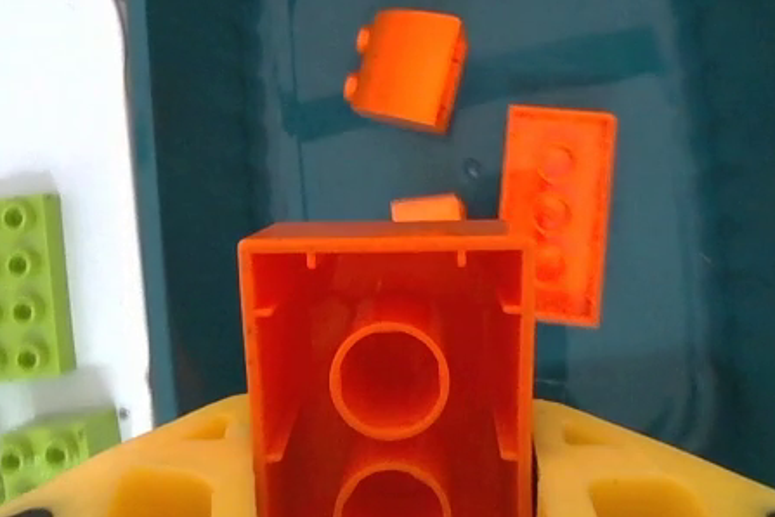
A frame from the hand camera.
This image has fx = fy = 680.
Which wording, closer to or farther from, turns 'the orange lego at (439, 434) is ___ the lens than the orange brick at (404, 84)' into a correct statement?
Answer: closer to
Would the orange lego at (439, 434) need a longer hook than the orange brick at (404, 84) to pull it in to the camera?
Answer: no
